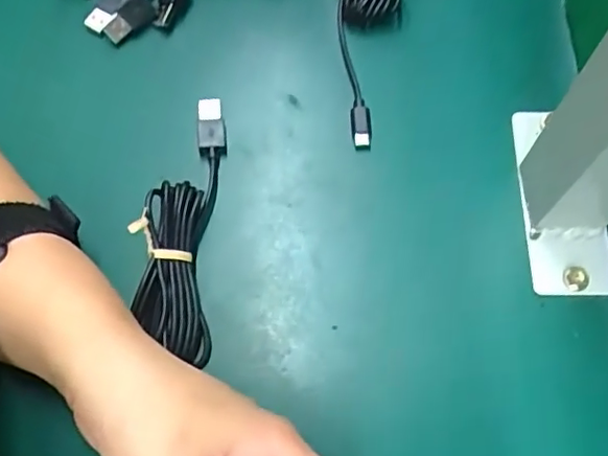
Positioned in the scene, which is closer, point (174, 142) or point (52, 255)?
point (52, 255)

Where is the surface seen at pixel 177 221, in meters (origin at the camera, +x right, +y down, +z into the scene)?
(-0.063, -0.003, 0.302)

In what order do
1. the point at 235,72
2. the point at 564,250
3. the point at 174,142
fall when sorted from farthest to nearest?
the point at 174,142, the point at 235,72, the point at 564,250

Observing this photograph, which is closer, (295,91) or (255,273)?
(255,273)

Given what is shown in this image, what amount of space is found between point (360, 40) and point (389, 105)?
4.0 centimetres

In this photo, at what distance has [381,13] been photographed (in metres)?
0.338

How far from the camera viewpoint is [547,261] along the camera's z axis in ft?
0.972

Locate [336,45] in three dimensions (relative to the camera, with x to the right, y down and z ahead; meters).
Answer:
(0.019, -0.103, 0.342)

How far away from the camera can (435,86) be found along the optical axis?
36.0cm

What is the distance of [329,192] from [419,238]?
0.056m

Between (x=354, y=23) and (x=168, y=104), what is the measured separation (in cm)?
11.6

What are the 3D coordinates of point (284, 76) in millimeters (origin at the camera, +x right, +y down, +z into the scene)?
(-11, -85, 341)

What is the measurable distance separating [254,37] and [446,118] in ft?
0.405

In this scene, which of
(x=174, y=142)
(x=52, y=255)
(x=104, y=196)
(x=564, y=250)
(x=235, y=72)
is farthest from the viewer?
(x=104, y=196)

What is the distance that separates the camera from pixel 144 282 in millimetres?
290

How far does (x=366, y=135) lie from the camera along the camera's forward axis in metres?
0.319

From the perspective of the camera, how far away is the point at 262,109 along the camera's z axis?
0.336 m

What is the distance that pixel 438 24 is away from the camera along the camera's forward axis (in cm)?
36.0

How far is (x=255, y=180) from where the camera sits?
32.4cm

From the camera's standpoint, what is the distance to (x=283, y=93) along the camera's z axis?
33.7 centimetres

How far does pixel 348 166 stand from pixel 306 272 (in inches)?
2.41

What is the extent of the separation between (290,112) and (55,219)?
136mm
